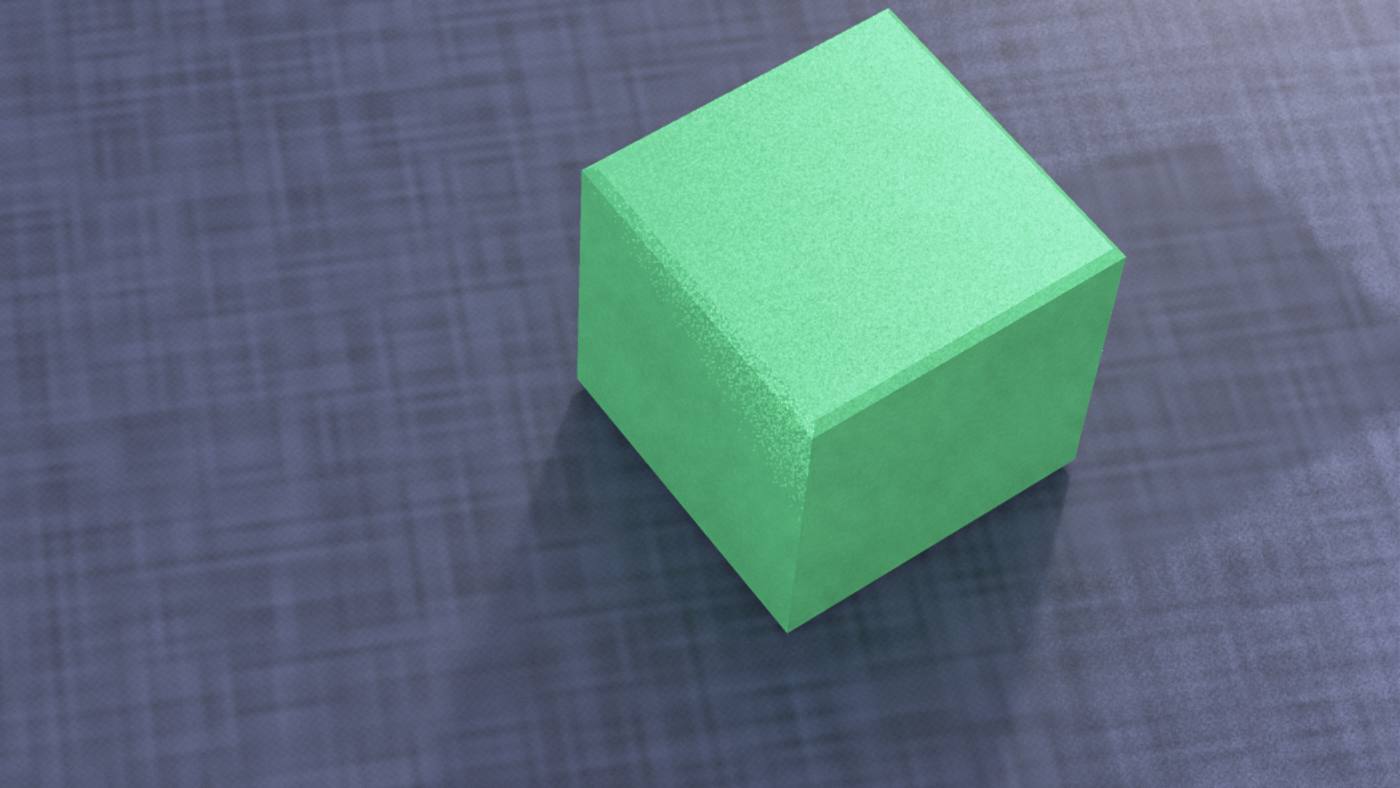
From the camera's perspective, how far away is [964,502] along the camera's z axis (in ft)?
1.334

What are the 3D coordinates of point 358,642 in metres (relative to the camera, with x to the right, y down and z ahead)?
(-0.042, 0.031, 0.400)

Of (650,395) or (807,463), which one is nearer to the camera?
(807,463)

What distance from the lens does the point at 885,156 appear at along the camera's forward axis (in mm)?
388

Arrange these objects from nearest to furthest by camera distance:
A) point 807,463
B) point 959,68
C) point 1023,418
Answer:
point 807,463
point 1023,418
point 959,68

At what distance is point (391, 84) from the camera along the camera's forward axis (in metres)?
0.450

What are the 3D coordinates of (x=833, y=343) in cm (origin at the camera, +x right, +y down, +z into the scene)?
(1.5, -0.6, 37.2)

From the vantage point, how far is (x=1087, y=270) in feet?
1.248

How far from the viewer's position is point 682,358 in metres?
0.388

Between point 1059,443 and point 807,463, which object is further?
point 1059,443

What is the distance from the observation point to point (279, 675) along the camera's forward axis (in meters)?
0.397

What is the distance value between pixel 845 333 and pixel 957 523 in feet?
0.153

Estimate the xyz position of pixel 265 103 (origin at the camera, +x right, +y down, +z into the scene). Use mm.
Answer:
(-60, -40, 447)

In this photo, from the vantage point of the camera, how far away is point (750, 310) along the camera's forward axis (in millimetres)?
374

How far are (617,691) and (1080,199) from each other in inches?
3.92

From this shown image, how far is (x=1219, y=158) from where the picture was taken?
44.9 centimetres

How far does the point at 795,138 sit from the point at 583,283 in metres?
0.034

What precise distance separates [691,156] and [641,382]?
0.105 ft

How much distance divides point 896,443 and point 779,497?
0.015 metres

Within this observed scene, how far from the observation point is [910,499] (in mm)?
396

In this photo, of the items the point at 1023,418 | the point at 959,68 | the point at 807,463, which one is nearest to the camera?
the point at 807,463

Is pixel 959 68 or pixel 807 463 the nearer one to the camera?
pixel 807 463

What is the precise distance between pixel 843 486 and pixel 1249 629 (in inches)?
2.40
